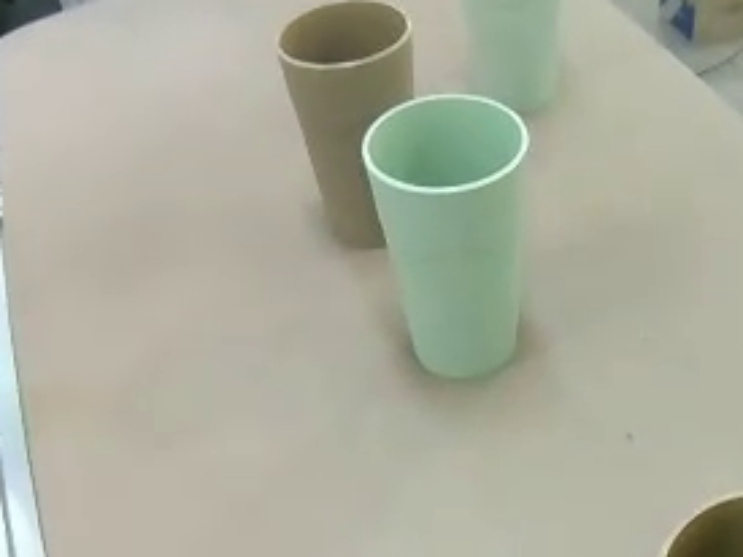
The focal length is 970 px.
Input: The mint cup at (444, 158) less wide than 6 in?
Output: Yes.
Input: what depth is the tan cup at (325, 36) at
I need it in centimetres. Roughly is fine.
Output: 62
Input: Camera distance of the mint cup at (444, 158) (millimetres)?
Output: 554
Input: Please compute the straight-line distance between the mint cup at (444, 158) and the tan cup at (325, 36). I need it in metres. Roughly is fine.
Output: 0.15
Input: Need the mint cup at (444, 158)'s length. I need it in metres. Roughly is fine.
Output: 0.17
